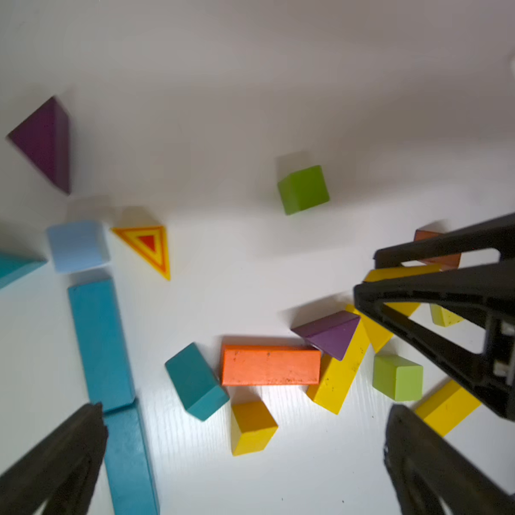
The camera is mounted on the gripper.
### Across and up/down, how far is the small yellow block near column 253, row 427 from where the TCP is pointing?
Right by 0.006 meters, then down by 0.119 meters.

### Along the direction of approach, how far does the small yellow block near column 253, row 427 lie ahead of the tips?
0.078 meters.

